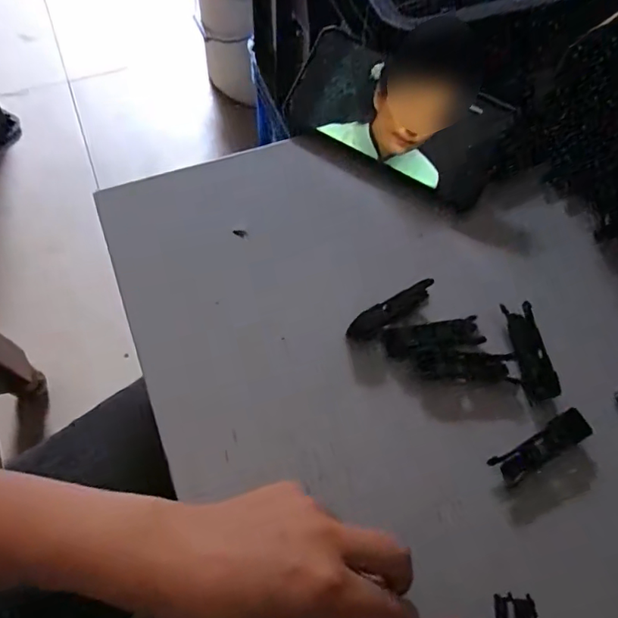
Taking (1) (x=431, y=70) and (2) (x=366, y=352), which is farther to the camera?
(1) (x=431, y=70)

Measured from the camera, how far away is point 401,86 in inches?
15.62

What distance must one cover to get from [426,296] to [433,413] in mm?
78

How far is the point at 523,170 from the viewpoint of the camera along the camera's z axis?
384mm

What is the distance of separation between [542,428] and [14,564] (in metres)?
0.294

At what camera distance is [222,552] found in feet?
0.827

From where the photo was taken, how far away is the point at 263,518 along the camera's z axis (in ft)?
0.860

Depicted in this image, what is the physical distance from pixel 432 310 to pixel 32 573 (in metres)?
0.266

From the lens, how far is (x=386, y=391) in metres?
0.336

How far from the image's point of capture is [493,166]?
389mm

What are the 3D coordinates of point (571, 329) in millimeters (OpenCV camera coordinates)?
(177, 14, 356)

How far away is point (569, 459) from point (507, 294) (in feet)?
0.367

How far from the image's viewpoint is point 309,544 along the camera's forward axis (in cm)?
24.1

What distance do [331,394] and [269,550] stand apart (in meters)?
0.112

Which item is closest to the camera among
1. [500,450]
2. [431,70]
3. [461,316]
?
[500,450]

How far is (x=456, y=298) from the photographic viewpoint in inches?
14.08

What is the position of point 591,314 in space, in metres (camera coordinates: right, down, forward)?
(0.192, 0.004, 0.359)

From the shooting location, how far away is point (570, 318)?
358 millimetres

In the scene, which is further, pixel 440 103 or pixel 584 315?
pixel 440 103

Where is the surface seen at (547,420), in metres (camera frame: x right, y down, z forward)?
(0.147, 0.069, 0.327)

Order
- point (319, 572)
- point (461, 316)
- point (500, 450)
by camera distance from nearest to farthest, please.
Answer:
point (319, 572)
point (500, 450)
point (461, 316)

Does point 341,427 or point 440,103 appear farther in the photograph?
point 440,103

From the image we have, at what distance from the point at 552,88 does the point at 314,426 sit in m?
0.288
